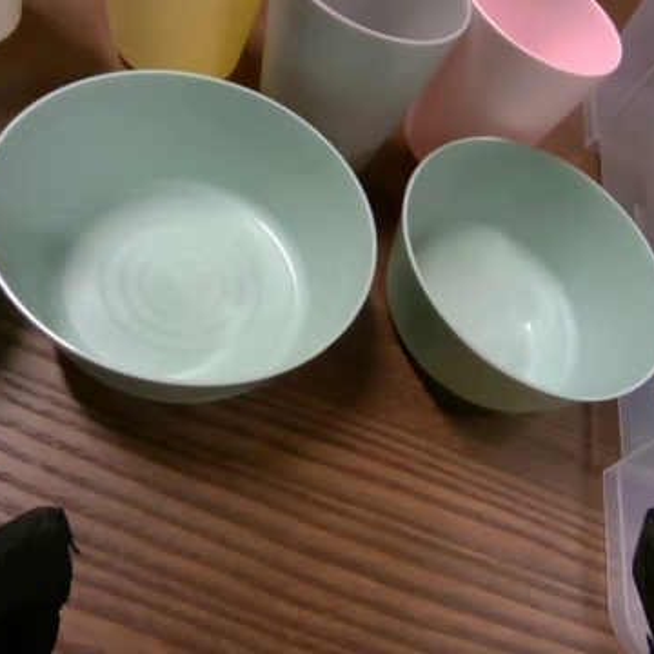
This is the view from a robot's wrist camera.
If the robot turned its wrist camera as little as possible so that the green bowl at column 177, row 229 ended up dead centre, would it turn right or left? left
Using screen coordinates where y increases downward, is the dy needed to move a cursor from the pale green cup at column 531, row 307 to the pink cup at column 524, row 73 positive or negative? negative
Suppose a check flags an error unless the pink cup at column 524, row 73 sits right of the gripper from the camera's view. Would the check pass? yes
